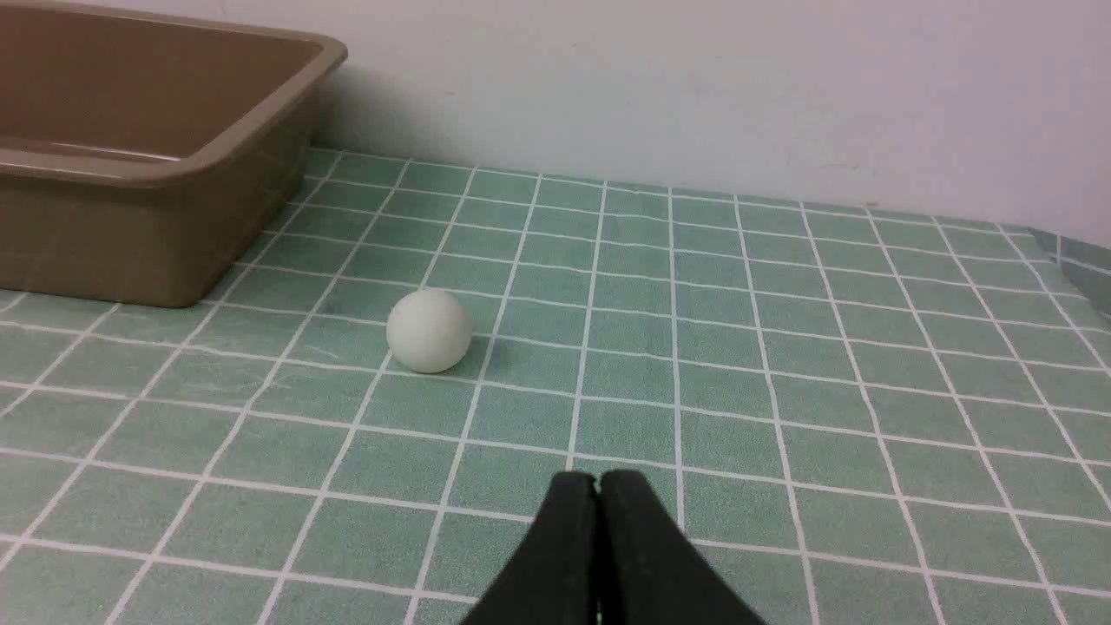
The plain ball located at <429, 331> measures 4 cm across.
